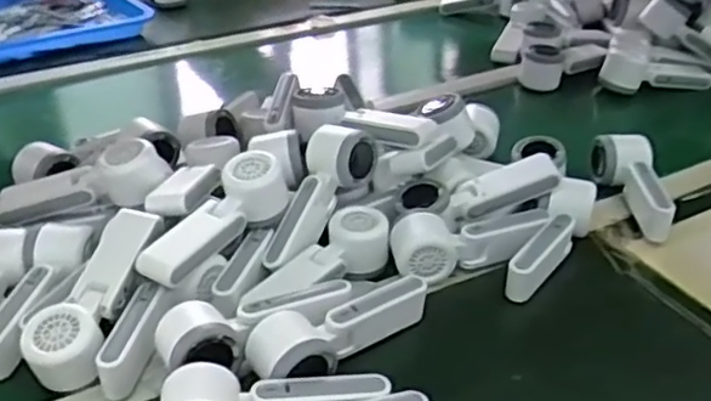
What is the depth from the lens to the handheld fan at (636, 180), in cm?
81.9
